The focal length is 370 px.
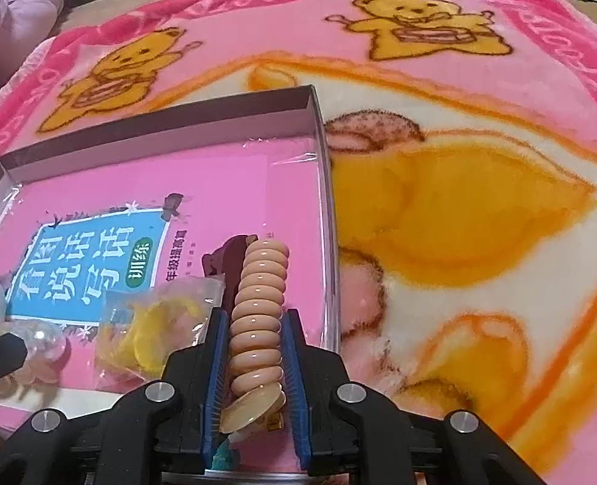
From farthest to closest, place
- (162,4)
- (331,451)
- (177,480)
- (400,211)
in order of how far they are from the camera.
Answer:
(162,4), (400,211), (177,480), (331,451)

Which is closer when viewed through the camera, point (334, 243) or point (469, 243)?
point (334, 243)

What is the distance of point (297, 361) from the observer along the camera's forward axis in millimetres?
91

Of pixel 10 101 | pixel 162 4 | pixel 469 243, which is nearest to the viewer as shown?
pixel 469 243

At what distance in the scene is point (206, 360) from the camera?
88 mm

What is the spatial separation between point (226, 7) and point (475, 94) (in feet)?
1.29

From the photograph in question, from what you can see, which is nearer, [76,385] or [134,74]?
[76,385]

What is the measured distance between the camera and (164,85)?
339 millimetres

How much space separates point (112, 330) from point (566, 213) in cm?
26.6

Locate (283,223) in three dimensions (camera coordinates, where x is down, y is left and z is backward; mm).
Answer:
(-11, 8, -211)

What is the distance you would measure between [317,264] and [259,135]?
0.377 ft

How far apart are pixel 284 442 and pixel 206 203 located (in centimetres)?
15.1

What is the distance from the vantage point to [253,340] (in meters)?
0.11

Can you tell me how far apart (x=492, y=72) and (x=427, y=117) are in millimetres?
108

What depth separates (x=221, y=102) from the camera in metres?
0.24

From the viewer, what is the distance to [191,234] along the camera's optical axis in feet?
0.70

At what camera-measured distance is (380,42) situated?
335 mm

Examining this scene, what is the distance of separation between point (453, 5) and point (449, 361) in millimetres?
458

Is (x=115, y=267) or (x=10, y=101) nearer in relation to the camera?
(x=115, y=267)

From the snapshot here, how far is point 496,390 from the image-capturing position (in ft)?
0.46

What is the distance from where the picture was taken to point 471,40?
0.32 meters

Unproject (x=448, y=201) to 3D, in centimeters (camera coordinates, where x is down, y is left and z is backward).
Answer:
(-2.3, -8.9, -20.7)

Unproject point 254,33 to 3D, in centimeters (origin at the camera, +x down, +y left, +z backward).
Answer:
(-24.7, 4.6, -38.9)
